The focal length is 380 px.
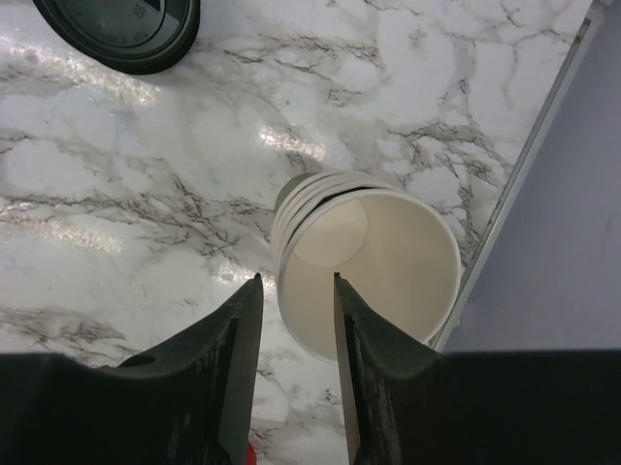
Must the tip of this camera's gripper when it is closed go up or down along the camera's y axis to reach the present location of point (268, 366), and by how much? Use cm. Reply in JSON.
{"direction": "down", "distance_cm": 11.2}

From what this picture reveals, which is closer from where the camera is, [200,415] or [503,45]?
[200,415]

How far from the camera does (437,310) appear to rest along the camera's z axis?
0.193 meters

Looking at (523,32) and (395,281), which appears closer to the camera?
(395,281)

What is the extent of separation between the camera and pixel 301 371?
386mm

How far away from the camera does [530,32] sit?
13.40 inches

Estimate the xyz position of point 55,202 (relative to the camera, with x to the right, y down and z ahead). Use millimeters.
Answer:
(-207, -25, 304)

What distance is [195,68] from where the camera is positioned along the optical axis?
298mm

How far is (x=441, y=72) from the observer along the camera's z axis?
1.099 ft

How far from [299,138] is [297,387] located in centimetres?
24.9

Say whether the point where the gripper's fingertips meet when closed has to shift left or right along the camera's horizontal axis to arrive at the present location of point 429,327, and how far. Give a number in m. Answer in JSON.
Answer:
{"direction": "right", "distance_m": 0.065}

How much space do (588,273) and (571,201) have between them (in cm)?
7.3

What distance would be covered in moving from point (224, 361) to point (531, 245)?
386 mm

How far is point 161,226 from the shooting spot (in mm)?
324

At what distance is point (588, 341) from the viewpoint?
310mm

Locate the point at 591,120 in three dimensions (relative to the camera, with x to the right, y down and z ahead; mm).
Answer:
(267, -110, 361)

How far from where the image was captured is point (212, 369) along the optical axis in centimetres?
7.4

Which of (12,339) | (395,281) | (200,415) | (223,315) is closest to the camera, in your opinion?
(200,415)

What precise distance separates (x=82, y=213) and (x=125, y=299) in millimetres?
82

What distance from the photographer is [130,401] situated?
47mm

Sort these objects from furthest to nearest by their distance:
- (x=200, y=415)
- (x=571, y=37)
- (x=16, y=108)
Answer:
(x=571, y=37) → (x=16, y=108) → (x=200, y=415)

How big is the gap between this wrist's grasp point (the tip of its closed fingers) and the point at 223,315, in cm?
5.0

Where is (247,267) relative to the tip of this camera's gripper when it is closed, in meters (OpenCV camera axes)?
(-0.053, 0.011, 0.199)

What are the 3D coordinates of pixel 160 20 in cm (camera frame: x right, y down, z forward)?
(-10.0, -14.0, 24.6)

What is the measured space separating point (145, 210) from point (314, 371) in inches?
8.90

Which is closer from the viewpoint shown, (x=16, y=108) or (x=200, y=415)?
(x=200, y=415)

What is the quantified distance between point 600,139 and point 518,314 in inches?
7.14
